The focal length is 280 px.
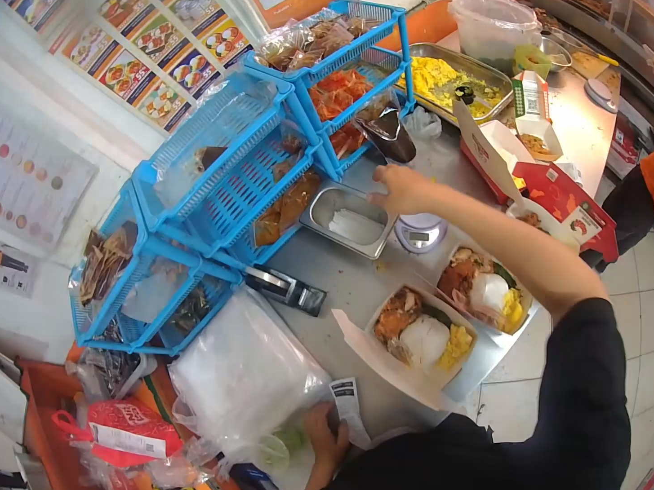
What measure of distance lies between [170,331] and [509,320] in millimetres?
814

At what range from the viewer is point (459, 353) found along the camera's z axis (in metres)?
0.435

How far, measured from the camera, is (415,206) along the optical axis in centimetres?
33.1

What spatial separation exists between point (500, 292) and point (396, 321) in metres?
0.207

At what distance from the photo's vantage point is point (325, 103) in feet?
1.882

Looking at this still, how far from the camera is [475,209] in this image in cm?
28.2

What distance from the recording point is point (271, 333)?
524 mm

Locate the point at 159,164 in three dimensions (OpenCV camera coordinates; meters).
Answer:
(-0.332, -0.162, 0.460)

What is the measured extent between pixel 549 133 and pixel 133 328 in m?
1.242

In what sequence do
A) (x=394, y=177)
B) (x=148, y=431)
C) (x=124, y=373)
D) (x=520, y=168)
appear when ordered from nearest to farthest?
(x=394, y=177) → (x=520, y=168) → (x=148, y=431) → (x=124, y=373)

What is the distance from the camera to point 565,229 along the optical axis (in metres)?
0.408

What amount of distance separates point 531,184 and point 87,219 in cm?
90.8

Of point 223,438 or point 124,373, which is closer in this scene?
point 223,438

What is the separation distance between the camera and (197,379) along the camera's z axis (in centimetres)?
53.5

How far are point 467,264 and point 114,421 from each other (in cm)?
88.6

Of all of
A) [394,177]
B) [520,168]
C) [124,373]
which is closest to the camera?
[394,177]

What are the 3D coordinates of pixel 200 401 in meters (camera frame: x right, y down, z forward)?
(-0.292, 0.355, 0.509)

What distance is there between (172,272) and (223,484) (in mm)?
605

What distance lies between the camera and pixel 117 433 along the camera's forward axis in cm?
39.3

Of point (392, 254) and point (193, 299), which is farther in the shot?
point (193, 299)

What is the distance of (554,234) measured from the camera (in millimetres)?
438

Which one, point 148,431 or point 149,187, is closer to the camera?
point 149,187

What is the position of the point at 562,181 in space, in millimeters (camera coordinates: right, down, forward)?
(411, -117, 343)
